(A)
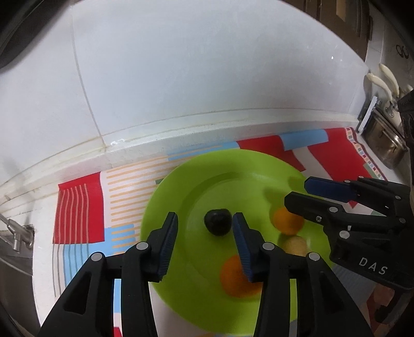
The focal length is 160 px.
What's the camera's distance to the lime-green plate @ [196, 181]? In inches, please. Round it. 7 inches
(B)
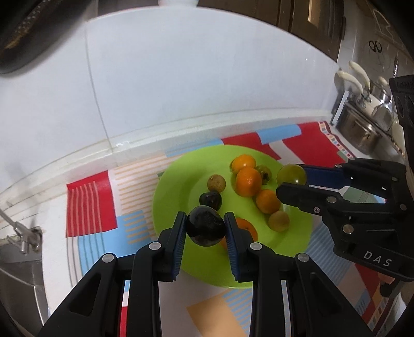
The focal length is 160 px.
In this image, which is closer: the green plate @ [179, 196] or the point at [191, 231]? the point at [191, 231]
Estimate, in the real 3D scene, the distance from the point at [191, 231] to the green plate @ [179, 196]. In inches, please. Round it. 4 inches
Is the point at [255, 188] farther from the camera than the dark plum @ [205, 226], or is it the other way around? the point at [255, 188]
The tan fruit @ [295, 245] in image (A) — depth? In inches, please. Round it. 5 inches
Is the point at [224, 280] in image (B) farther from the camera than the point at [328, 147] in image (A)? no
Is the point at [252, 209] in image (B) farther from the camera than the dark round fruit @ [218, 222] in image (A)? yes
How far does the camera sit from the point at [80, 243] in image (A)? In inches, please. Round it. 5 inches
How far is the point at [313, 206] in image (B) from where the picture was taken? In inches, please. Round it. 3 inches
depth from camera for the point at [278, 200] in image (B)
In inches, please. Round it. 7 inches
